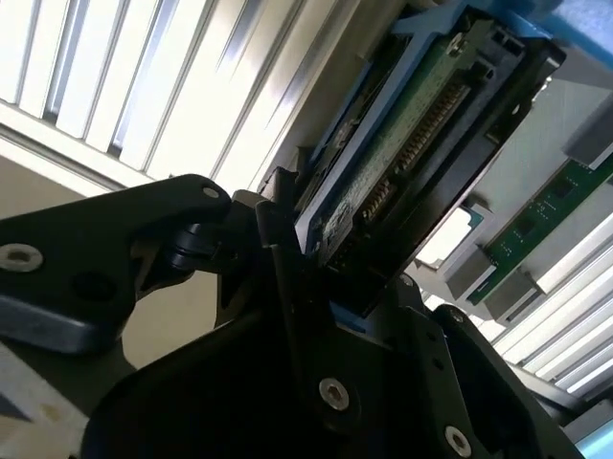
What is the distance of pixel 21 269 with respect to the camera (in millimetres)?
64

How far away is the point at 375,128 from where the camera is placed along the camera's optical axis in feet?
0.41

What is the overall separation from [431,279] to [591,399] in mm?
220

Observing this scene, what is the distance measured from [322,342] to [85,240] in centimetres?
5.2

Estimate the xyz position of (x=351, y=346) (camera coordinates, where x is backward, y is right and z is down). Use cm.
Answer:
(-8.4, 1.0, 2.6)

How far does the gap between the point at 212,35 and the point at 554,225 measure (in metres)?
0.22

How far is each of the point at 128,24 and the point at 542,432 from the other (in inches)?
9.72

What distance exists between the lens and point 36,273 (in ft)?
0.21

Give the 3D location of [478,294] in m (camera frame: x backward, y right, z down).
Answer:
(-0.248, 0.114, 0.044)

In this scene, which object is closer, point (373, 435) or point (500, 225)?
point (373, 435)

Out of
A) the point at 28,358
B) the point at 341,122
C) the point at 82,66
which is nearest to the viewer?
the point at 28,358

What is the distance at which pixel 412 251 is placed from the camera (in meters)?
0.10

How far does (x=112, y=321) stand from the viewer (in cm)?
6.4

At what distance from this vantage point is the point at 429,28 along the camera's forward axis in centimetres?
11.1

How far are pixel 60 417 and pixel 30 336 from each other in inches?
0.55

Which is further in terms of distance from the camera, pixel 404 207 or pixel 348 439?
pixel 404 207

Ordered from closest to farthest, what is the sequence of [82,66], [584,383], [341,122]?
[341,122], [82,66], [584,383]

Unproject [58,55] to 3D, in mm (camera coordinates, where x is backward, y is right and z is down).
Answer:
(-215, -141, -98)

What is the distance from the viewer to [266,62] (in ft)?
0.69

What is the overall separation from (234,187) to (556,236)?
215 millimetres

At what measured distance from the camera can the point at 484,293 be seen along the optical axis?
0.24m

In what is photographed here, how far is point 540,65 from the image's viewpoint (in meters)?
0.08

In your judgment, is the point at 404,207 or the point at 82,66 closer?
the point at 404,207
